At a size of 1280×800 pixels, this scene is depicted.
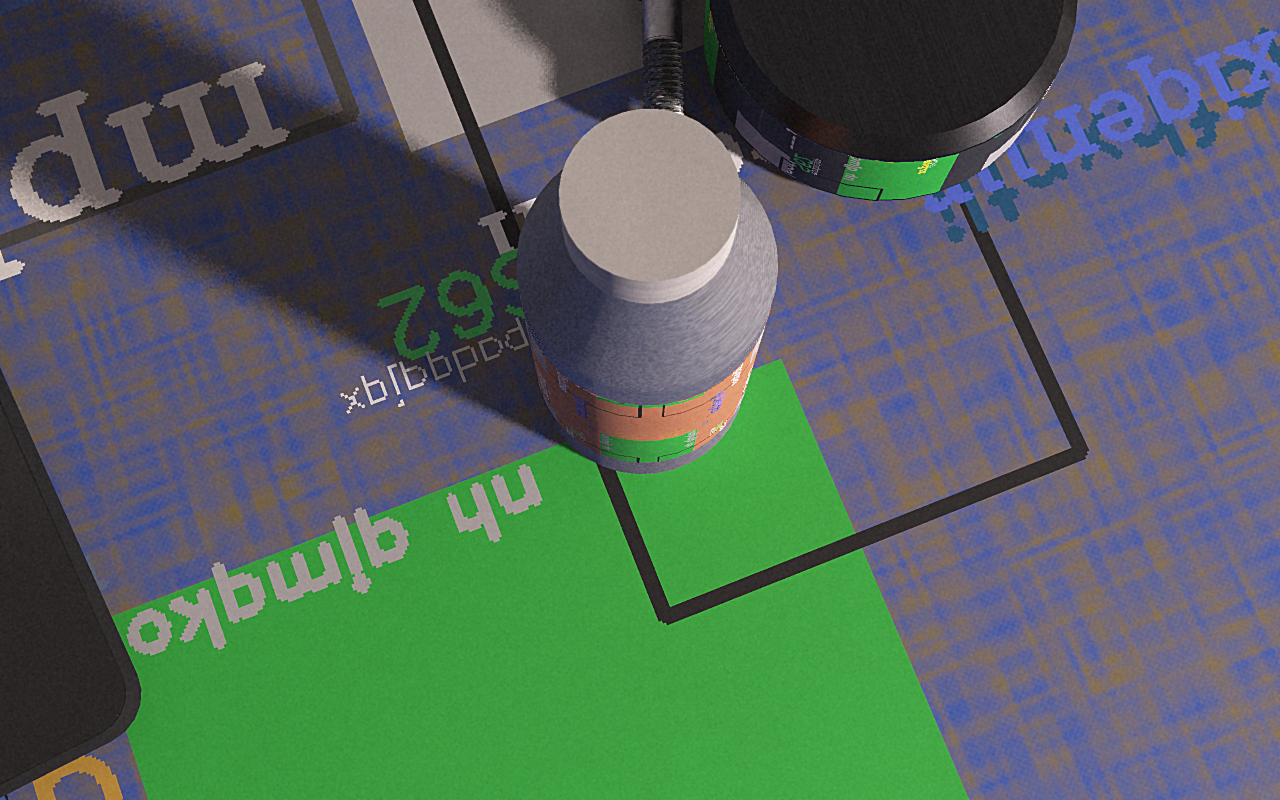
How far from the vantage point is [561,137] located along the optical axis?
0.41 meters

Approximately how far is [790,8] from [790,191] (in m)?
0.05

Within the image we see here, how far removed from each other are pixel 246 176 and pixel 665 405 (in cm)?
14.4

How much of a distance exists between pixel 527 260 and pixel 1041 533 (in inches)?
5.96

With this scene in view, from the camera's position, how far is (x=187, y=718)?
1.244 feet

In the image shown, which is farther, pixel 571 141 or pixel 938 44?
pixel 571 141

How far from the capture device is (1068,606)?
386 millimetres

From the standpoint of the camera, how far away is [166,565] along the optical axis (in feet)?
1.27

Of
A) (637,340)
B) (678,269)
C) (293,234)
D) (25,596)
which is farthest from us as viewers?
(293,234)

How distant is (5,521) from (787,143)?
0.649 ft

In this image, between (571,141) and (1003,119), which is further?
(571,141)

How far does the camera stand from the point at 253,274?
402 millimetres

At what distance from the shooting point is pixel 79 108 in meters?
0.41

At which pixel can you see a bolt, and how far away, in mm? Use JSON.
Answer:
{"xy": [662, 55], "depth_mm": 401}

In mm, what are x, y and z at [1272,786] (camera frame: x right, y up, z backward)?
(142, -87, -378)

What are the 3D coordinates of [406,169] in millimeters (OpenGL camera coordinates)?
(-57, 56, -408)

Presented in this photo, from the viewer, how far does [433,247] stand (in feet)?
1.33

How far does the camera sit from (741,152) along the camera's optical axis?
0.41 m
